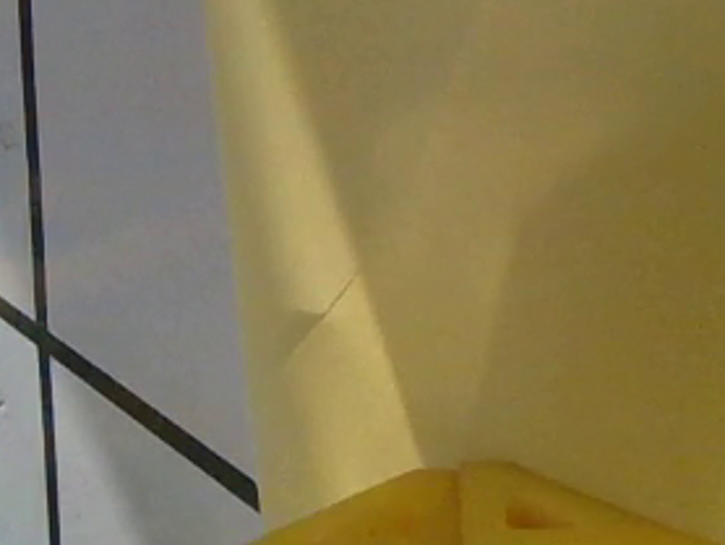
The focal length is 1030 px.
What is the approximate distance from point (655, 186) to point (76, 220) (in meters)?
0.09

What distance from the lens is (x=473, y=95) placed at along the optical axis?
84 mm

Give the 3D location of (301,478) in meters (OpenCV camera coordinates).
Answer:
(-0.006, 0.022, 0.116)

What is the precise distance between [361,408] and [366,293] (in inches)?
0.49

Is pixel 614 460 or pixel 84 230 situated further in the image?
pixel 84 230

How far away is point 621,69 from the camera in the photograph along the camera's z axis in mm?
72

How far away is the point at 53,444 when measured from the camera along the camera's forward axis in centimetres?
16.9

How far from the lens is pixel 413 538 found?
79 mm

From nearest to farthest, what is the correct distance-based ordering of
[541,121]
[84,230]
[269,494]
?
[541,121], [269,494], [84,230]

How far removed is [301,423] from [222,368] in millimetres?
16

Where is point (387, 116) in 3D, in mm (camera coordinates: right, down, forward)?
(2, -14, 92)

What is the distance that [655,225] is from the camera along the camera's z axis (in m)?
0.07

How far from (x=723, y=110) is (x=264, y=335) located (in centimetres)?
6.2

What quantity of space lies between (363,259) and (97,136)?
0.171ft

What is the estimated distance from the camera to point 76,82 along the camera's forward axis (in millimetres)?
136

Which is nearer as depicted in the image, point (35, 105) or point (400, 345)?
point (400, 345)

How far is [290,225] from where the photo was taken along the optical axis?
107mm

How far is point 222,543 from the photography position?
0.14m

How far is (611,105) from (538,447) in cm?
3.0

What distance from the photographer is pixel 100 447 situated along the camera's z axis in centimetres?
15.6

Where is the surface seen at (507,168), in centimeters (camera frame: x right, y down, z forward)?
(1.2, -0.8, 8.3)

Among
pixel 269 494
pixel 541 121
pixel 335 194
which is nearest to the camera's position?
pixel 541 121

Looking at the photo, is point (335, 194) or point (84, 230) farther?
point (84, 230)
